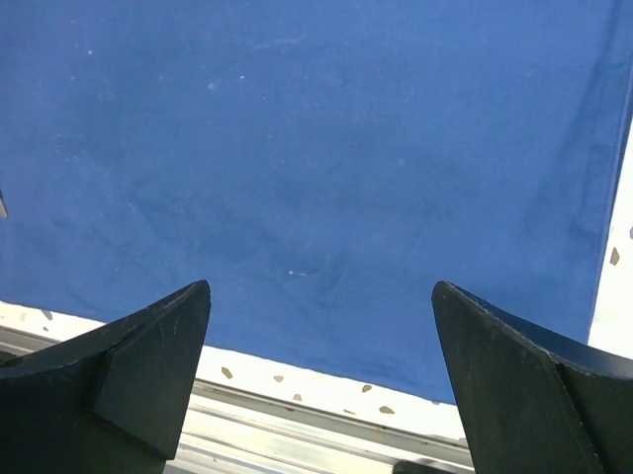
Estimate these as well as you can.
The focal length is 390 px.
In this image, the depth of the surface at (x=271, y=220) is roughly 12.3 in.
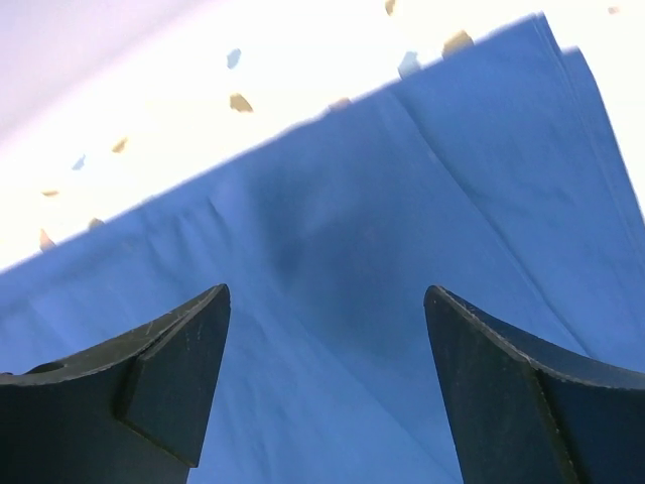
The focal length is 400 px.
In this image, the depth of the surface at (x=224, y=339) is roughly 5.6 in.
